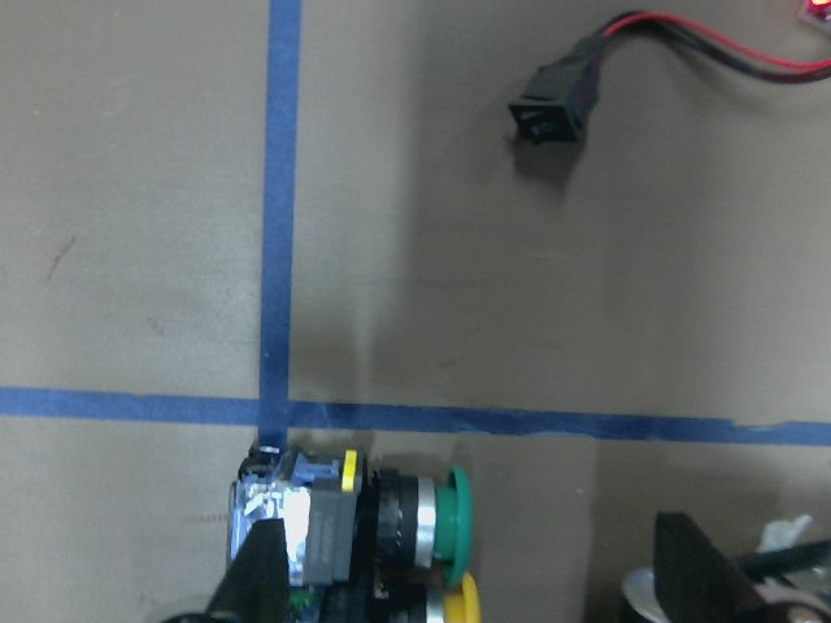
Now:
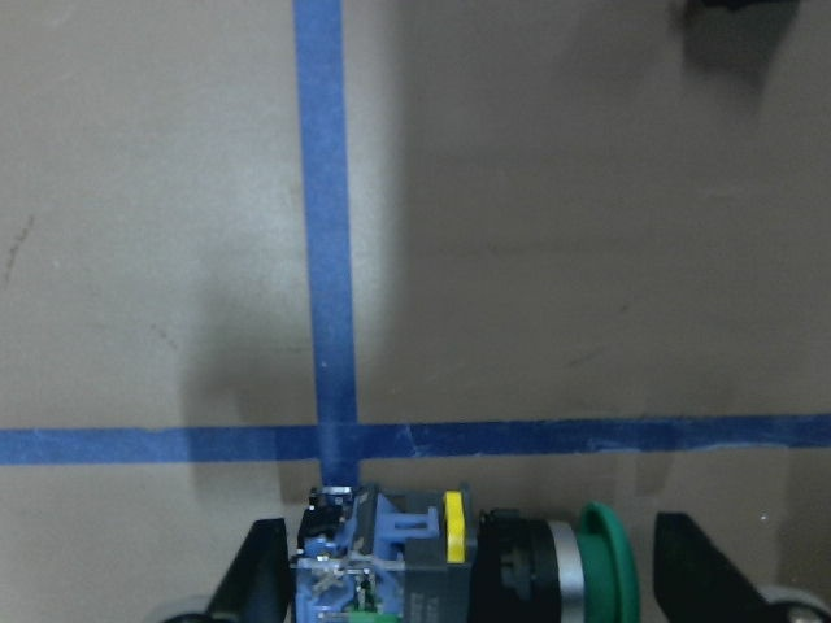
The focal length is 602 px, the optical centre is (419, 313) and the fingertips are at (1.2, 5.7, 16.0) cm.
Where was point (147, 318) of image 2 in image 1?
[145, 313]
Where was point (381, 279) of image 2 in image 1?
[310, 297]
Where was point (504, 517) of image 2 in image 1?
[387, 472]
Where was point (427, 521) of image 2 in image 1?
[331, 468]
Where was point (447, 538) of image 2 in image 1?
[343, 477]
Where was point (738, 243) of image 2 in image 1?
[552, 290]
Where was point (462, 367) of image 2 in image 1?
[364, 364]
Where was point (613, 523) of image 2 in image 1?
[460, 477]
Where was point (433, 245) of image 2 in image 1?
[347, 277]
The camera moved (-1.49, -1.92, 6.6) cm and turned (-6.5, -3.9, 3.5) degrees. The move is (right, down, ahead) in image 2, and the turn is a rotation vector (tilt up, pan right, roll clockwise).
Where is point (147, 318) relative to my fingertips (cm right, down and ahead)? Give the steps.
Same point in image 1: (145, 313)
Lens distortion: small
Without the rotation = (145, 313) rotated by (6.5, 3.9, -3.5) degrees = (190, 261)
Parallax in y = 261 − 318 = -57 px
Pixels from centre = 261 − 313 = -52 px
Depth = (focal length × move down − pixels from centre × move ahead) ÷ parallax = (602 × (-1.92) − (-52) × 6.6) ÷ (-57) = (-1155.84 − (-343.2)) ÷ (-57) = -812.64 ÷ (-57) = 14.3 cm
Right of the camera = (x − centre x) × depth ÷ focal length = (147 − 419) × 14.3 ÷ 602 = -6.5 cm
Down from the camera = (y − centre y) × depth ÷ focal length = (318 − 313) × 14.3 ÷ 602 = 0.1 cm
From the fingertips = (right, down, depth) − fingertips = (-6.5, 0.1, 14.3) − (1.2, 5.7, 16.0) = (-7.7, -5.6, -1.7) cm
Between the fingers? no
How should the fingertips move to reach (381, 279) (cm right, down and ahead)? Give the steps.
Same point in image 1: (310, 297)
Lens distortion: small
Without the rotation = (310, 297) rotated by (6.5, 3.9, -3.5) degrees = (348, 234)
Parallax in y = 234 − 279 = -45 px
Pixels from centre = 234 − 313 = -79 px
Depth = (focal length × move down − pixels from centre × move ahead) ÷ parallax = (602 × (-1.92) − (-79) × 6.6) ÷ (-45) = (-1155.84 − (-521.4)) ÷ (-45) = -634.44 ÷ (-45) = 14.1 cm
Right of the camera = (x − centre x) × depth ÷ focal length = (381 − 419) × 14.1 ÷ 602 = -0.9 cm
Down from the camera = (y − centre y) × depth ÷ focal length = (279 − 313) × 14.1 ÷ 602 = -0.8 cm
From the fingertips = (right, down, depth) − fingertips = (-0.9, -0.8, 14.1) − (1.2, 5.7, 16.0) = (-2.1, -6.5, -1.9) cm
Between the fingers? no
